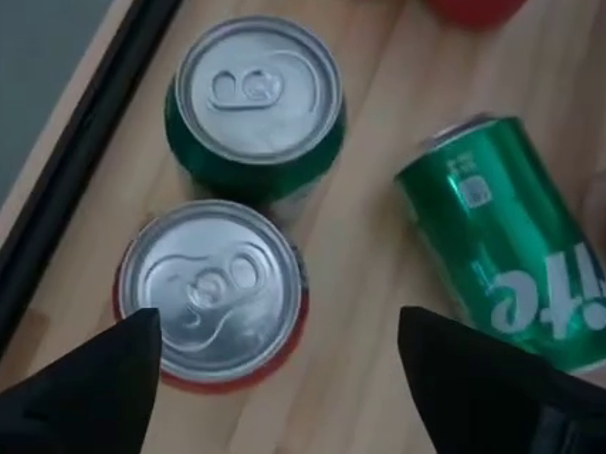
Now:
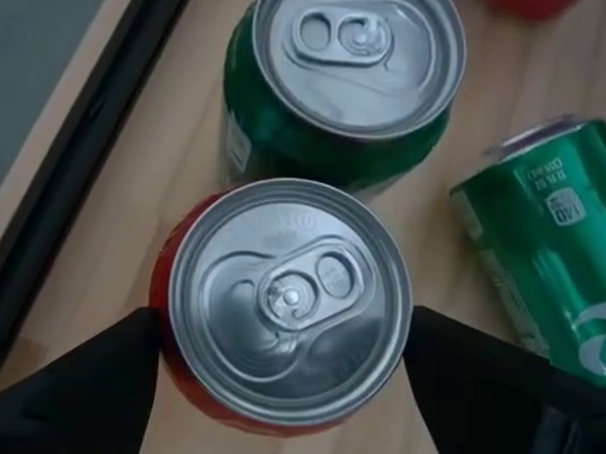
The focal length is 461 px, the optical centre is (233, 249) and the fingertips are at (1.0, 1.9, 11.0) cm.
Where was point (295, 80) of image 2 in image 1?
[212, 124]
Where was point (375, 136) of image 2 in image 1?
[274, 161]
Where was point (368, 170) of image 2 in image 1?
[277, 185]
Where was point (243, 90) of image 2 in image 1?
[176, 133]
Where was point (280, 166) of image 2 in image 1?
[213, 186]
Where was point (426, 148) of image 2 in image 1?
[328, 160]
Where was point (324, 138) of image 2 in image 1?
[237, 166]
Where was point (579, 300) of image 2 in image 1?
[494, 270]
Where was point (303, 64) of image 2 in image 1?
[217, 111]
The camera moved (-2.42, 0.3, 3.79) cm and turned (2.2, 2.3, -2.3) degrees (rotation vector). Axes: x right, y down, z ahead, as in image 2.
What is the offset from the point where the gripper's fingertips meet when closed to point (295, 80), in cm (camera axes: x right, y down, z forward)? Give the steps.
Same point in image 1: (212, 124)
Lens distortion: small
Corrected for the turn = (212, 124) rotated by (-2.2, -2.3, 2.3) degrees = (198, 141)
Disparity in x = 198 − 295 = -97 px
Pixels from centre = 198 − 233 = -35 px
Depth = (focal length × move right − pixels from centre × move ahead) ÷ disparity = (461 × (-2.42) − (-35) × 3.79) ÷ (-97) = (-1115.62 − (-132.65)) ÷ (-97) = -982.97 ÷ (-97) = 10.1 cm
Right of the camera = (x − centre x) × depth ÷ focal length = (295 − 233) × 10.1 ÷ 461 = 1.4 cm
Down from the camera = (y − centre y) × depth ÷ focal length = (80 − 249) × 10.1 ÷ 461 = -3.7 cm
Offset = (right, down, depth) − fingertips = (1.4, -3.7, 10.1) − (1.0, 1.9, 11.0) = (0.4, -5.6, -0.9) cm
Between the fingers? no
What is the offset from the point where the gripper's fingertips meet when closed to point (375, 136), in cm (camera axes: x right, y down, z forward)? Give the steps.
Same point in image 1: (274, 161)
Lens distortion: small
Corrected for the turn = (274, 161) rotated by (-2.2, -2.3, 2.3) degrees = (258, 181)
Disparity in x = 258 − 375 = -117 px
Pixels from centre = 258 − 233 = 25 px
Depth = (focal length × move right − pixels from centre × move ahead) ÷ disparity = (461 × (-2.42) − 25 × 3.79) ÷ (-117) = (-1115.62 − 94.75) ÷ (-117) = -1210.37 ÷ (-117) = 10.3 cm
Right of the camera = (x − centre x) × depth ÷ focal length = (375 − 233) × 10.3 ÷ 461 = 3.2 cm
Down from the camera = (y − centre y) × depth ÷ focal length = (136 − 249) × 10.3 ÷ 461 = -2.5 cm
Offset = (right, down, depth) − fingertips = (3.2, -2.5, 10.3) − (1.0, 1.9, 11.0) = (2.2, -4.4, -0.7) cm
Between the fingers? no
